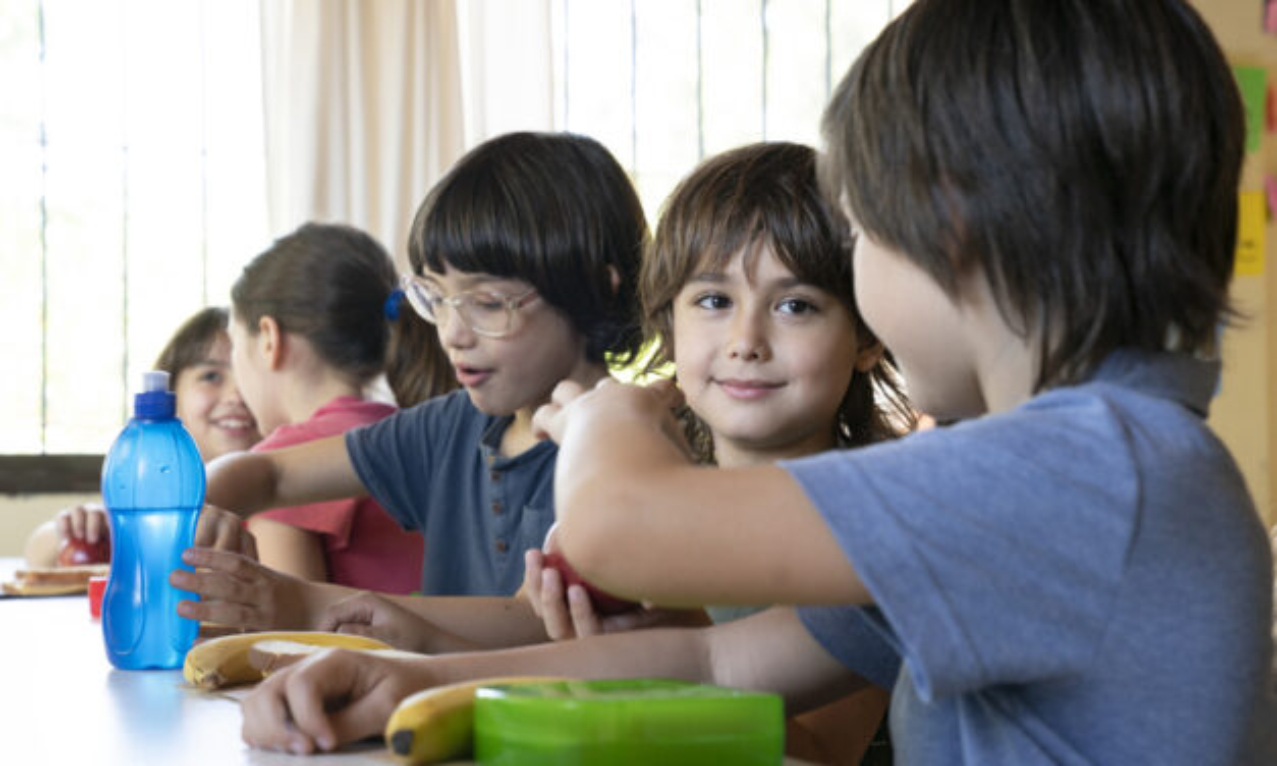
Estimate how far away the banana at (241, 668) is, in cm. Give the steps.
Edges: (186, 683), (384, 643)
Actual size ≈ 14.7 cm
Size in the image = √((384 − 186)² + (683 − 643)²) = 202 px
Focal length ≈ 1410 px
Distance from the camera = focal length × actual size / size in the image = 1410 × 14.7 / 202 = 102.6 cm
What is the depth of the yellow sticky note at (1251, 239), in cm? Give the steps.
Edges: (1254, 190), (1249, 276)
Actual size ≈ 24.9 cm
Size in the image = √((1254 − 1249)² + (276 − 190)²) = 86 px
Distance from the camera = focal length × actual size / size in the image = 1410 × 24.9 / 86 = 408.2 cm
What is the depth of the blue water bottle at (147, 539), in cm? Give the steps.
Edges: (152, 370), (152, 669)
Actual size ≈ 26.2 cm
Size in the image = 669 − 370 = 299 px
Distance from the camera = focal length × actual size / size in the image = 1410 × 26.2 / 299 = 123.6 cm
